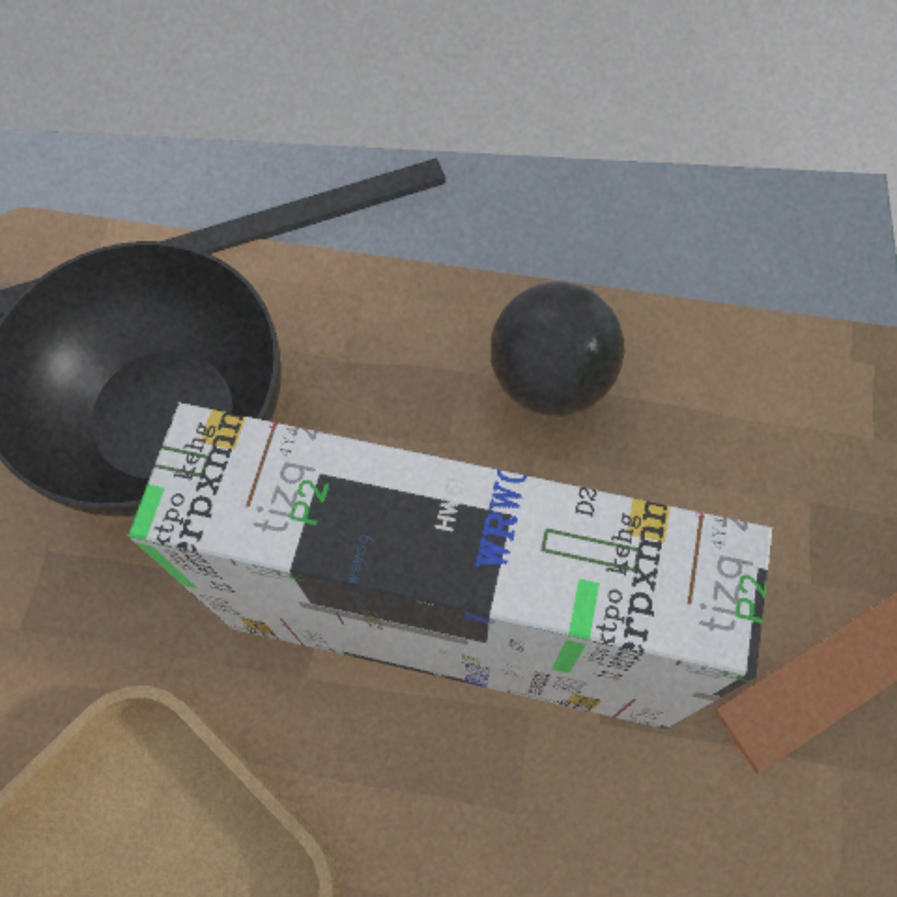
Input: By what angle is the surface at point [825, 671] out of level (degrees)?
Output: 0°
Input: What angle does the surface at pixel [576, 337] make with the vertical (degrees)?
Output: 69°
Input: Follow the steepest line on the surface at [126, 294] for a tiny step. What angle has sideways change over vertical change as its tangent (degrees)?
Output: 31°
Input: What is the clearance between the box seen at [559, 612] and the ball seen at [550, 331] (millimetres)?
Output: 65 mm
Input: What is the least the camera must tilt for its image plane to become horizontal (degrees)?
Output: 23°
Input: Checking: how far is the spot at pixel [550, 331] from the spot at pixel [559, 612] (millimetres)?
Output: 139 mm
